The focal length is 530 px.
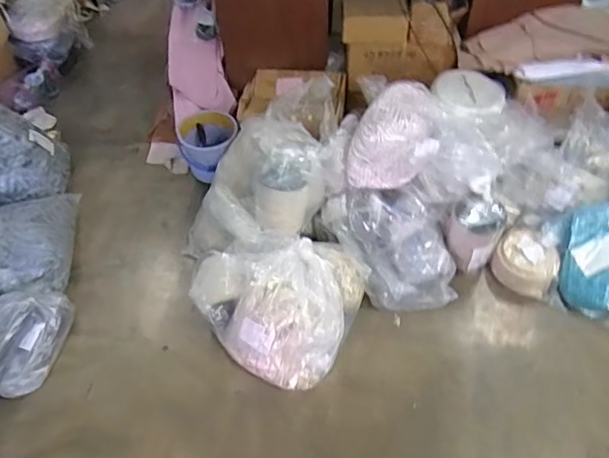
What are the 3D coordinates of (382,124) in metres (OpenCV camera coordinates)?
(0.236, -0.315, 1.592)

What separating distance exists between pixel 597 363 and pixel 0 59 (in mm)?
2312

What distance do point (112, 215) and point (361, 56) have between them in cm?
101.7

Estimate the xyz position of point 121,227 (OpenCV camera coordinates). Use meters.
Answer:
(-0.618, -0.005, 1.780)

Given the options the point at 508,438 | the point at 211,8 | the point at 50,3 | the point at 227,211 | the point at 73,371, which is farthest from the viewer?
the point at 50,3

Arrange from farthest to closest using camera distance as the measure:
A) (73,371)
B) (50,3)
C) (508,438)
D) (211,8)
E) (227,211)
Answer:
(50,3), (211,8), (227,211), (73,371), (508,438)

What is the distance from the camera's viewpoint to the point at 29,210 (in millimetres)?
1664

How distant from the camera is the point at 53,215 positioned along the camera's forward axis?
1.66 m

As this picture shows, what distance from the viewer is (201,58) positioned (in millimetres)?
1925

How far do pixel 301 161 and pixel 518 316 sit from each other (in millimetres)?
787

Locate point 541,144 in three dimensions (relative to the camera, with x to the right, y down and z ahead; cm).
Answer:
(74.0, -26.2, 164.0)

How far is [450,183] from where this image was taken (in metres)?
1.57

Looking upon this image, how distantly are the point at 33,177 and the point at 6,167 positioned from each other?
8.2 centimetres

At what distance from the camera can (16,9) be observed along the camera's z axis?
208.2 centimetres

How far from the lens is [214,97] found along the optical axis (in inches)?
73.80

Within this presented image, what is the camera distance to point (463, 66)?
1.81 meters

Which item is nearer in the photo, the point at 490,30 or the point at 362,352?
the point at 362,352

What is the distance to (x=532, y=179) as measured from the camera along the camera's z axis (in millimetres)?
1631

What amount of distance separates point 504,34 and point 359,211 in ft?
2.63

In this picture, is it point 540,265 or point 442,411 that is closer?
point 442,411

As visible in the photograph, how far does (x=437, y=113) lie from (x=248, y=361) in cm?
91.7

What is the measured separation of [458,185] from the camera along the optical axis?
5.144 feet
